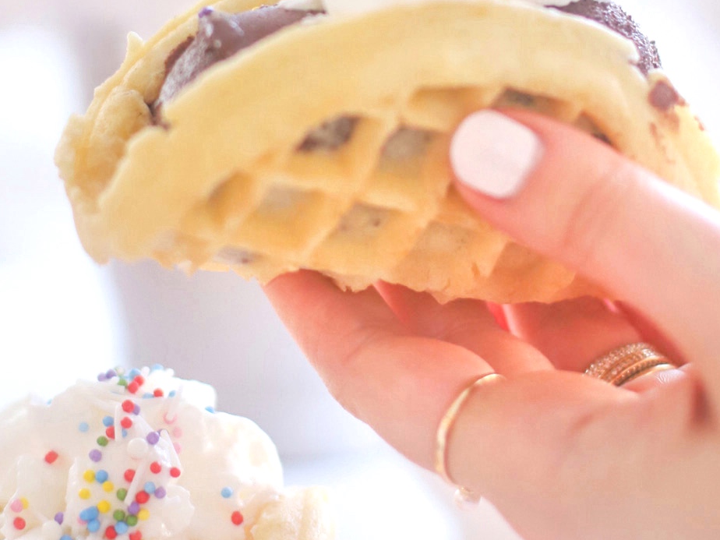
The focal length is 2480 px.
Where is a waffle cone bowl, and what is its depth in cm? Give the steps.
Pixel: (354, 144)
Opposite edges: (62, 166), (690, 116)
Size in the image = √((690 − 62)² + (166 − 116)²) = 630 px
Actual size ≈ 11.0 cm
Distance from the camera = focal length × actual size / size in the image = 2480 × 11.0 / 630 = 43.3 cm
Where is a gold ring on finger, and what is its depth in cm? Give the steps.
Pixel: (448, 430)
Opposite edges: (457, 497), (472, 378)
Size in the image = √((472 − 457)² + (497 − 378)²) = 120 px
Actual size ≈ 2.2 cm
Distance from the camera = focal length × actual size / size in the image = 2480 × 2.2 / 120 = 45.5 cm
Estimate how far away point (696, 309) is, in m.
0.409
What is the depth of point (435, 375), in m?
0.457
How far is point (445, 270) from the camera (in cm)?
46.1
